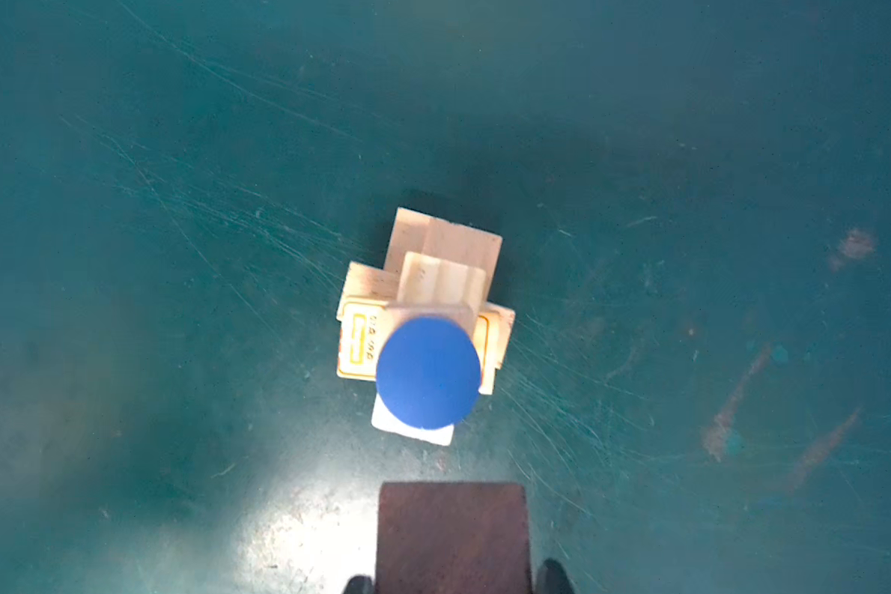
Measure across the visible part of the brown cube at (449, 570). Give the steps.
Real span ~ 2.7 cm
Edges: (376, 570), (529, 572)
Apparent span = sqrt((529 - 376)**2 + (572 - 570)**2) = 153 px
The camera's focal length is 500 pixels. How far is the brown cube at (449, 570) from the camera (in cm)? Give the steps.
Depth = focal length * real span / apparent span = 500 * 2.7 / 153 = 8.8 cm
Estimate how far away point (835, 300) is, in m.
0.24
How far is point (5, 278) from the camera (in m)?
0.25
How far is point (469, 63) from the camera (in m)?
0.24
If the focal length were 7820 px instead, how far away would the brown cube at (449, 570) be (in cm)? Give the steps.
Depth = focal length * real span / apparent span = 7820 * 2.7 / 153 = 138.0 cm
